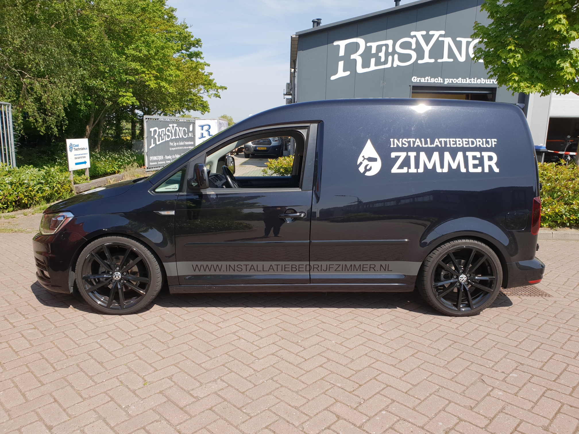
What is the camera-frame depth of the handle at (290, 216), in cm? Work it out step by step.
Edges: (280, 218), (303, 211)
Physical size across the view ≈ 17.8 cm
Size in the image = √((303 - 280)² + (218 - 211)²) = 24 px
Focal length ≈ 430 px
Depth = focal length · physical size / size in the image = 430 · 17.8 / 24 = 318.9 cm
